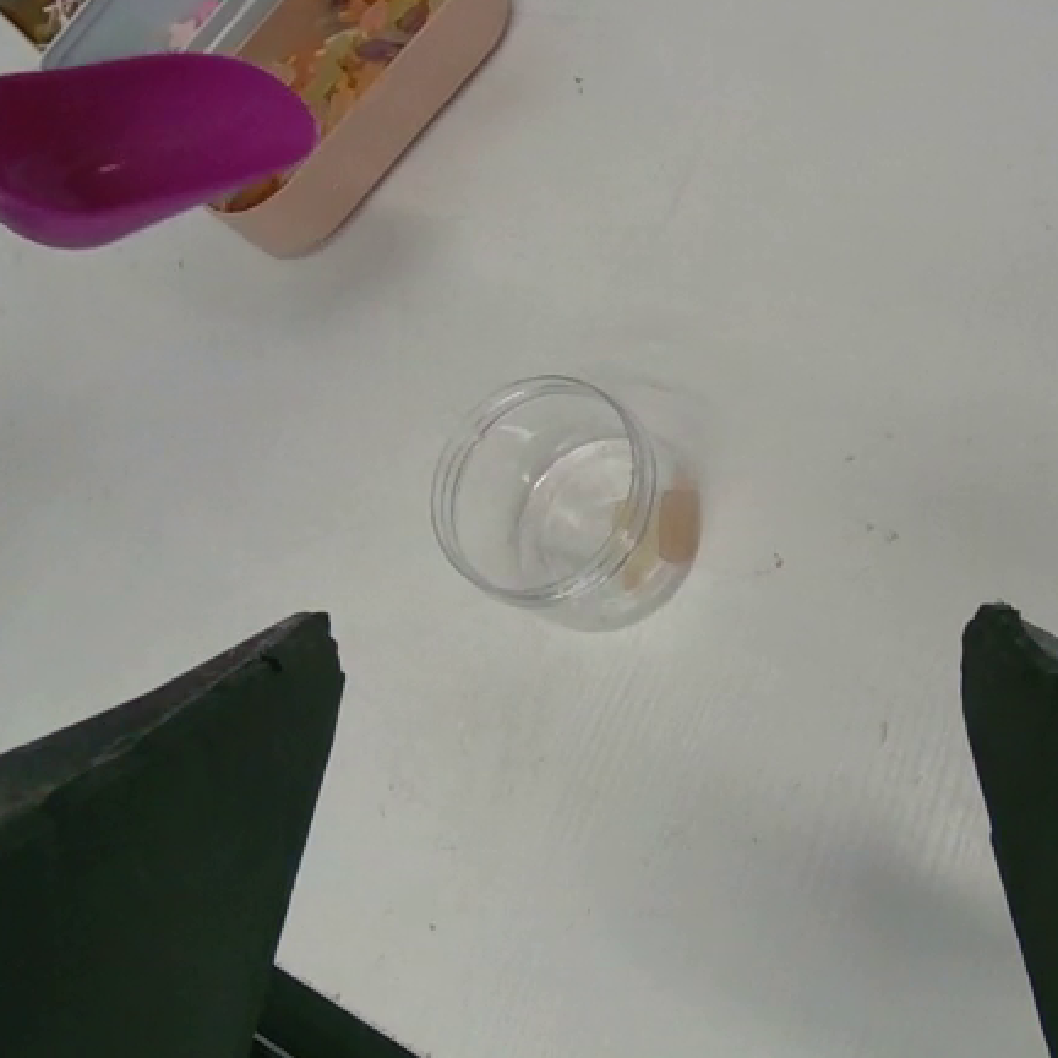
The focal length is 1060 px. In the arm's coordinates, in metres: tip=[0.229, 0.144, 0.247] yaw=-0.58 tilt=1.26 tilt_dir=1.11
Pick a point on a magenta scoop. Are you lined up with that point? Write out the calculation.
Magenta scoop: pixel (79, 153)
Where the gripper would land if it went straight down: (889, 791)
Gap right in the image ≈ -0.226 m
Gap up in the image ≈ 0.197 m
Image right, in the arm's axes = (cos(yaw), sin(yaw)) = (cos(-0.58), sin(-0.58)) = (0.836, -0.548)
Image up, in the arm's axes = (-sin(yaw), cos(yaw)) = (0.548, 0.836)
Move = gap right * image right + gap up * image up = -0.226 * (0.836, -0.548) + 0.197 * (0.548, 0.836) = (-0.081, 0.289) m
Goal = tip + move = (0.229, 0.144) + (-0.081, 0.289) = (0.148, 0.433) m
Length of the move = sqrt((-0.081)^2 + 0.289^2) = 0.300 m
Lined up (within 0.02 m)? 0.300 >= 0.02, so no
